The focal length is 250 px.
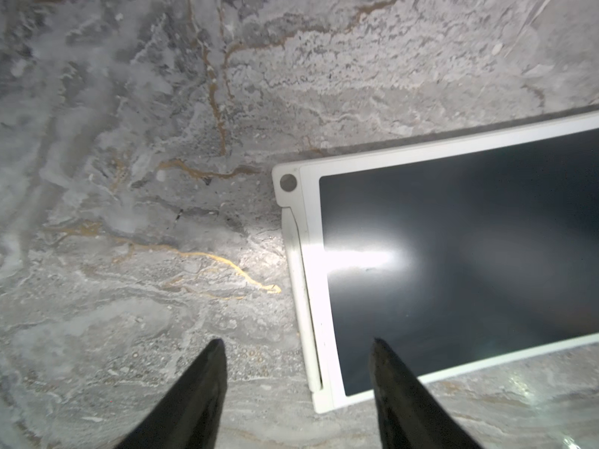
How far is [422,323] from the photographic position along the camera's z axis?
164 millimetres

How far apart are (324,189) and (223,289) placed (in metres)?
0.08

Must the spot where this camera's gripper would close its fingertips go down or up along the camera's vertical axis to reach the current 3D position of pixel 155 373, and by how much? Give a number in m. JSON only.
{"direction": "down", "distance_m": 0.037}

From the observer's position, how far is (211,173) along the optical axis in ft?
0.39

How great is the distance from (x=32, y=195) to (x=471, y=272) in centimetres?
23.4

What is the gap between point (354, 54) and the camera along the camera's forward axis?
0.360ft

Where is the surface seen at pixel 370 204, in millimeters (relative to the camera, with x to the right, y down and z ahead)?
(37, -10, 133)

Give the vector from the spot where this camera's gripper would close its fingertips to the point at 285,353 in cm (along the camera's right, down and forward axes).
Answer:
(-0.9, 2.9, 6.4)

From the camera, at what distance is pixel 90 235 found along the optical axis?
12.4 cm

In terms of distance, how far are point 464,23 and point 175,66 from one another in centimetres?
12.9

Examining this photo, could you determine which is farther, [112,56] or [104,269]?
[104,269]

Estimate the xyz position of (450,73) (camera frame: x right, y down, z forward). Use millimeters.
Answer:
(72, -67, 117)

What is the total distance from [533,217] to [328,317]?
132 mm

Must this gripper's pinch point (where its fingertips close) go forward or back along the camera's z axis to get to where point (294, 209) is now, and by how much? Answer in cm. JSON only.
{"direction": "forward", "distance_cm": 3.0}

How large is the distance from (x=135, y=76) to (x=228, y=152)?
0.05 metres

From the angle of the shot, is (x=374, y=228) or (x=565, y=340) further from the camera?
(x=565, y=340)

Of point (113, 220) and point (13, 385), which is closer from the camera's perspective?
point (113, 220)

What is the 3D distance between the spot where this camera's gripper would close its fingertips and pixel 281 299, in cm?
5.3

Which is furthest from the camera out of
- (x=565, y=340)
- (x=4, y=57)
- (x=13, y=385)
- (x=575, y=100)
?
(x=565, y=340)

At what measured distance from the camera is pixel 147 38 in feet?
0.33

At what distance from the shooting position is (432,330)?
0.547 feet

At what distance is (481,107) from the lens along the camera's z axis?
12.4cm

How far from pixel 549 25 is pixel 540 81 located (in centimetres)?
2.3

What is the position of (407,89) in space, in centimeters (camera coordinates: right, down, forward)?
(5.1, -6.0, 11.7)

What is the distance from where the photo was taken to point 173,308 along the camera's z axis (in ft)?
0.47

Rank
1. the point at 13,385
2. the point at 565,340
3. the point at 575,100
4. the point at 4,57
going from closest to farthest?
the point at 4,57, the point at 575,100, the point at 13,385, the point at 565,340

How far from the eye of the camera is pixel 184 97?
10.8 centimetres
